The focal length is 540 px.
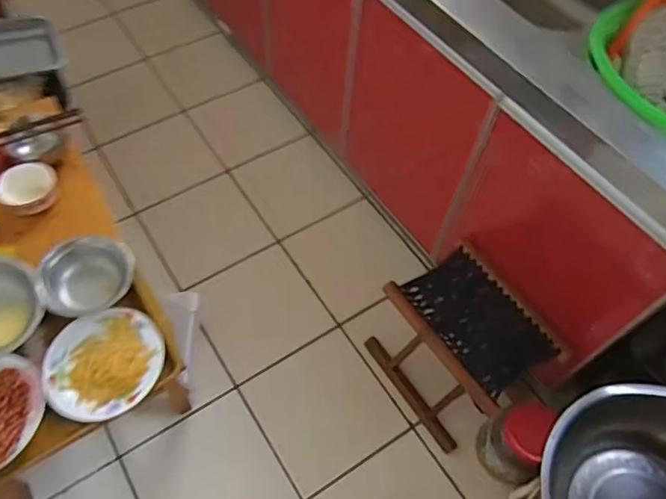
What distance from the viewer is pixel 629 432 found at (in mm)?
892

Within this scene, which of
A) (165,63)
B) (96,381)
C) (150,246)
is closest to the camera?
(96,381)

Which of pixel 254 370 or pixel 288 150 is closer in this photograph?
pixel 254 370

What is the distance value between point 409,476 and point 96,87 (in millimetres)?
1603

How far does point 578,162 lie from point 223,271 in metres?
0.95

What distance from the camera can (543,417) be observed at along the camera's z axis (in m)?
1.11

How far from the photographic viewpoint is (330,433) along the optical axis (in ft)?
4.32

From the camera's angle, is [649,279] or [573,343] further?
[573,343]

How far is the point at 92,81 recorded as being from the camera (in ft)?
6.15

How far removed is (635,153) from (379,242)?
0.87 meters

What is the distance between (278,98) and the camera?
1939 millimetres

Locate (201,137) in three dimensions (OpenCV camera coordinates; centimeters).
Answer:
(-44.4, -37.7, 180.9)

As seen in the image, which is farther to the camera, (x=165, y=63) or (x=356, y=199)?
(x=165, y=63)

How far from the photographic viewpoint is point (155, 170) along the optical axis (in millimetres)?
1720

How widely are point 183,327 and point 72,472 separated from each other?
1.338 feet

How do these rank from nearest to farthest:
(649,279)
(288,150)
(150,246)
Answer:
(649,279)
(150,246)
(288,150)

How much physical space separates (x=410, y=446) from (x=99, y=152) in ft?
4.25

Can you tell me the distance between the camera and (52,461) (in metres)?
1.21

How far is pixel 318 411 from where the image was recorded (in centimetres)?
134.7

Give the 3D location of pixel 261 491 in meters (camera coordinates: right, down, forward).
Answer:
(-0.164, 0.556, 1.239)

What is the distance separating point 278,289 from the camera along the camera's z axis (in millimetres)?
1499

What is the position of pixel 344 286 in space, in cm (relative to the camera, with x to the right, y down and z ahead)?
(3.2, 10.4, 153.6)

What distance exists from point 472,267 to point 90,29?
175.5cm
